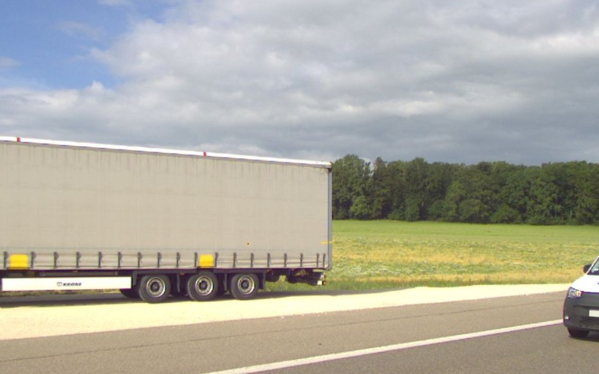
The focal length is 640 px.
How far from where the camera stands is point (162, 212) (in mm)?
17000

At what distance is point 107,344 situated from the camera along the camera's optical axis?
922cm

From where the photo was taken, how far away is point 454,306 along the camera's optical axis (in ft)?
54.8

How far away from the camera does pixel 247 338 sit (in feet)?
33.0

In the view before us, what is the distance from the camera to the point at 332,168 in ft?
64.4

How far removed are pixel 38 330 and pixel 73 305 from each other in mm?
5063

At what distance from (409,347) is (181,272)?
8624 mm

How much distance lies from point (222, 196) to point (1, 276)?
6215 mm

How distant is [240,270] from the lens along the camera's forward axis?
18203mm

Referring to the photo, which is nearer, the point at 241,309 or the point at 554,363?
the point at 554,363

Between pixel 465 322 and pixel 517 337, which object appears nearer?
pixel 517 337

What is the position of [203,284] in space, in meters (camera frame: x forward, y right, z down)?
(17.51, -2.69, 2.63)

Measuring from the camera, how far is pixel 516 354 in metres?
9.11

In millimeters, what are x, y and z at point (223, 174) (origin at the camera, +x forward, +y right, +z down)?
(17989, -2152, -339)

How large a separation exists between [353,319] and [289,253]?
588 centimetres

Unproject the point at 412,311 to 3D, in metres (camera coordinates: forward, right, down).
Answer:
(15.19, 2.65, 2.83)

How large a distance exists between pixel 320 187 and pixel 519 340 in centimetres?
979

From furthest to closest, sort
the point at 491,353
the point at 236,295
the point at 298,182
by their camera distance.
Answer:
the point at 298,182 → the point at 236,295 → the point at 491,353

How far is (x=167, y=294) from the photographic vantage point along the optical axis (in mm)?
20188

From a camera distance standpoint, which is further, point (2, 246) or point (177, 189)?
point (177, 189)

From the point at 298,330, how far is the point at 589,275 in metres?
5.05

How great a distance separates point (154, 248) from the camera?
1675 centimetres

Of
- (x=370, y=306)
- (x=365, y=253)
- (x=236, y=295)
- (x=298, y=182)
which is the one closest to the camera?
(x=370, y=306)
